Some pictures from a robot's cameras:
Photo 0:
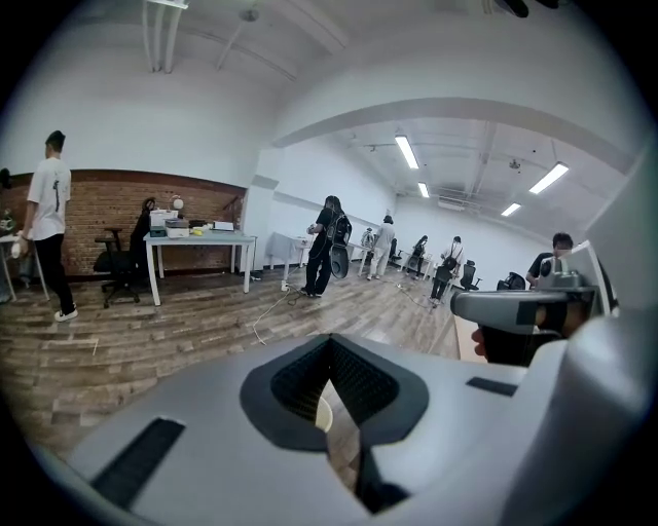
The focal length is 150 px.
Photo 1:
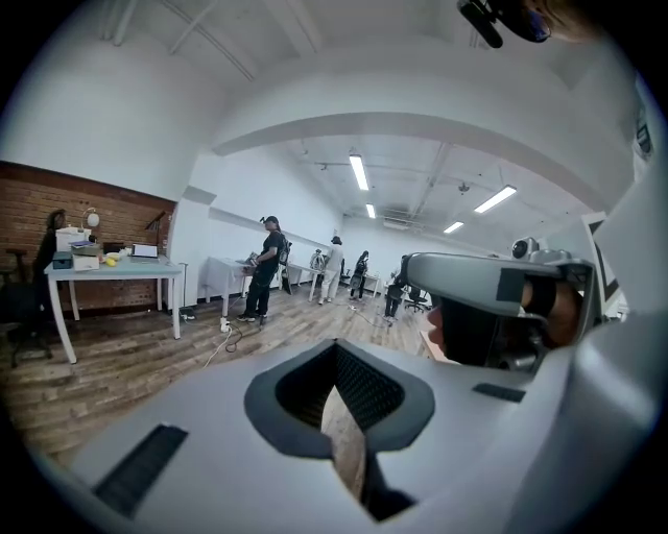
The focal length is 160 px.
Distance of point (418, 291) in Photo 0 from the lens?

About 3.73 meters

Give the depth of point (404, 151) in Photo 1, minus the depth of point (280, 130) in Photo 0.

0.67 meters

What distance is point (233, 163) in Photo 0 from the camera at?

About 1.66 meters

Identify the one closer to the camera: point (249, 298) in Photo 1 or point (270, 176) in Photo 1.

Point (249, 298) in Photo 1

